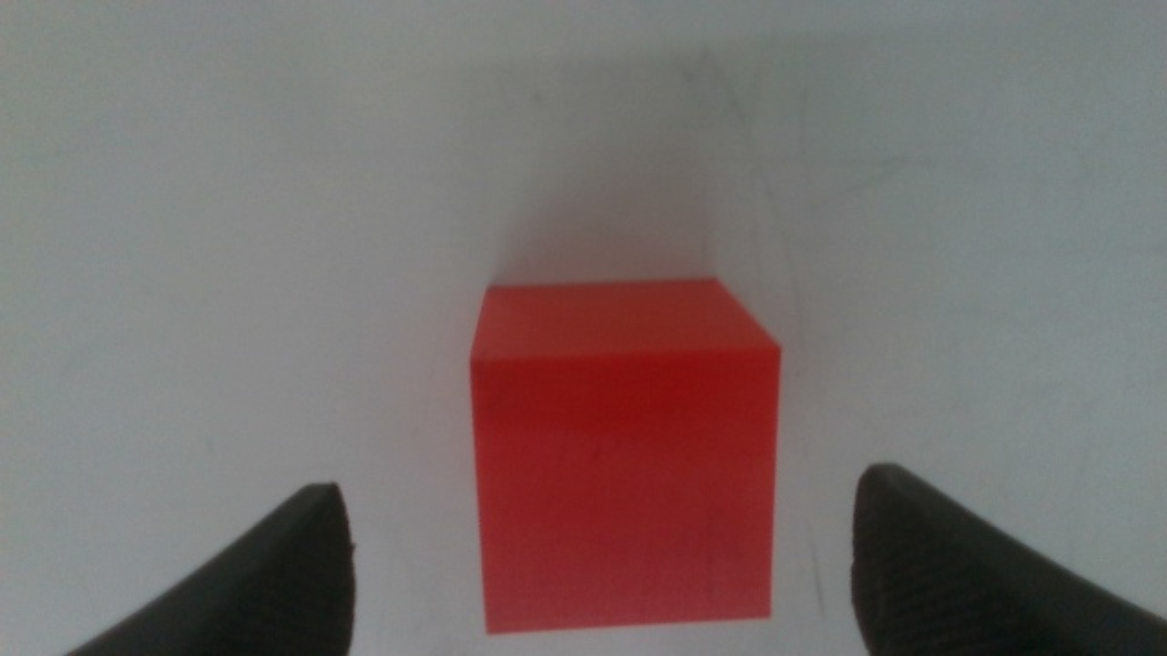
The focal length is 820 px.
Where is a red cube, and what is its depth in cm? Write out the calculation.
Location: (620, 458)
Edges: (475, 460), (776, 450)
Apparent size = √((776 - 475)² + (460 - 450)²) = 301 px
Real size ≈ 4.7 cm
Distance from the camera = focal length × real size / apparent size = 820 × 4.7 / 301 = 12.8 cm
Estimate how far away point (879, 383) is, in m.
0.181
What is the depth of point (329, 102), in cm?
15.9
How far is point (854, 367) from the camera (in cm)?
17.9
